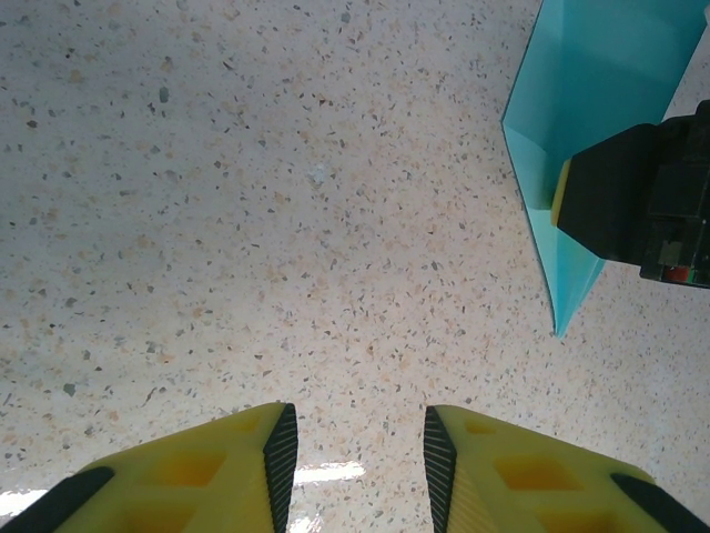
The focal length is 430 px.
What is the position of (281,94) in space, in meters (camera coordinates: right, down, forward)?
(-0.030, -0.069, 0.173)

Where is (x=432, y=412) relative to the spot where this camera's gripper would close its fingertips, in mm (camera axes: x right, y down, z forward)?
(14, -5, -8)

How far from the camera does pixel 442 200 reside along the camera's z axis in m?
0.21

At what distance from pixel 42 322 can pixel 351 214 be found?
0.12 m

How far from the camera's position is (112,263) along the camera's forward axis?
14.6 centimetres

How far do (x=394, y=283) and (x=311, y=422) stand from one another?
0.07 m

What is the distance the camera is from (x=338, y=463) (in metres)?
0.19

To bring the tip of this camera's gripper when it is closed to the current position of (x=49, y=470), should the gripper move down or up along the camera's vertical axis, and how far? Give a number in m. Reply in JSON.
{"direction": "down", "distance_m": 0.032}

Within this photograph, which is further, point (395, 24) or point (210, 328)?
point (395, 24)

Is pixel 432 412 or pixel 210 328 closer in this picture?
pixel 432 412

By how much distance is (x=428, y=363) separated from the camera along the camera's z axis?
21.2 centimetres

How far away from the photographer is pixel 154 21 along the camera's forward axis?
0.15 m

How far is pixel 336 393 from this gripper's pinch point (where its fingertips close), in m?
0.10

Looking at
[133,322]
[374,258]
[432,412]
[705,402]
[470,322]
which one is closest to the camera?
[432,412]

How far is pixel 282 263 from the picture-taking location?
0.17m

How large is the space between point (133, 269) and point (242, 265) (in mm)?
38

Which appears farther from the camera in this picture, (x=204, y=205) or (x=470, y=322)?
(x=470, y=322)

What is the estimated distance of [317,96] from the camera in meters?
0.18

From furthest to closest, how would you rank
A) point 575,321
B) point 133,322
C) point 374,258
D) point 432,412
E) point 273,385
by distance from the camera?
point 575,321, point 374,258, point 273,385, point 133,322, point 432,412

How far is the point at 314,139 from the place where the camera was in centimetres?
18.0

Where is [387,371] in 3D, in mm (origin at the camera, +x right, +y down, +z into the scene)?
(15, 49, 201)

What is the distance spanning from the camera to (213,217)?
0.531ft

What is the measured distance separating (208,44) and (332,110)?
0.176 ft

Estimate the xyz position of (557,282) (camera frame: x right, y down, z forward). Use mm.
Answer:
(119, 10, 253)

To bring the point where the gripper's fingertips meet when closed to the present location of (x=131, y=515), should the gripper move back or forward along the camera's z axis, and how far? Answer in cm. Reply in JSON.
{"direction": "back", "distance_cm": 3.6}

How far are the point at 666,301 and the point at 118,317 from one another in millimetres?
353

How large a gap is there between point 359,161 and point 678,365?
0.30 m
